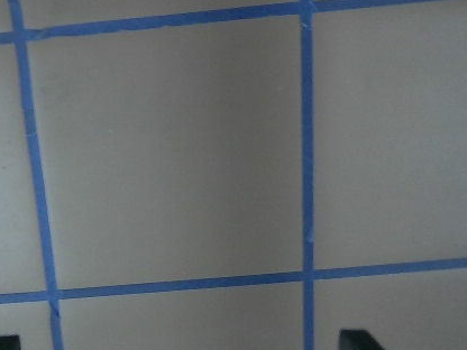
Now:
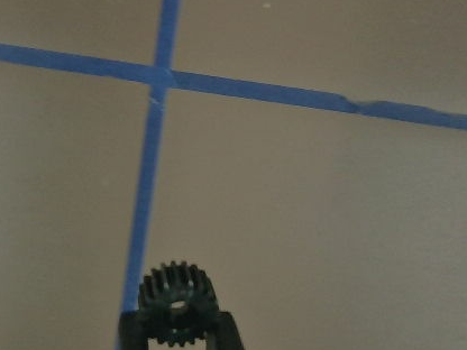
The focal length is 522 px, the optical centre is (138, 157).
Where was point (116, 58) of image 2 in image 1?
[271, 2]
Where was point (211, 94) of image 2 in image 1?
[341, 11]
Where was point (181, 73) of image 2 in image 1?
[318, 1]
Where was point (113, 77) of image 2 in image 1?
[271, 16]
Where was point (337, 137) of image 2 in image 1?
[436, 19]
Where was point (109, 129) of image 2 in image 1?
[274, 52]
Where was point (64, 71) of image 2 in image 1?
[237, 19]
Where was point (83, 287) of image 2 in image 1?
[275, 169]
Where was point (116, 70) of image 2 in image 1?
[272, 10]
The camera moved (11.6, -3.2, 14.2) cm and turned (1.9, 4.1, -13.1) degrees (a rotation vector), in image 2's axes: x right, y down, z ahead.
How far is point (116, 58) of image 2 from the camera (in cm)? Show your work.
In image 1: (271, 2)
Lens distortion: small
Without the rotation = (271, 2) rotated by (-1.9, -4.1, 13.1) degrees = (260, 52)
Shift in x = 260 - 116 = 144 px
Pixels from centre = 260 - 138 = 122 px
Depth = (focal length · move right - pixels from centre · move ahead) / shift = (522 · 11.6 - 122 · 14.2) / 144 = (6055.2 - 1732.4) / 144 = 4322.8 / 144 = 30.0 cm
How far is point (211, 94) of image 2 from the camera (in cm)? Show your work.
In image 1: (341, 11)
Lens distortion: small
Without the rotation = (341, 11) rotated by (-1.9, -4.1, 13.1) degrees = (323, 77)
Shift in x = 323 - 211 = 112 px
Pixels from centre = 323 - 138 = 185 px
Depth = (focal length · move right - pixels from centre · move ahead) / shift = (522 · 11.6 - 185 · 14.2) / 112 = (6055.2 - 2627) / 112 = 3428.2 / 112 = 30.6 cm
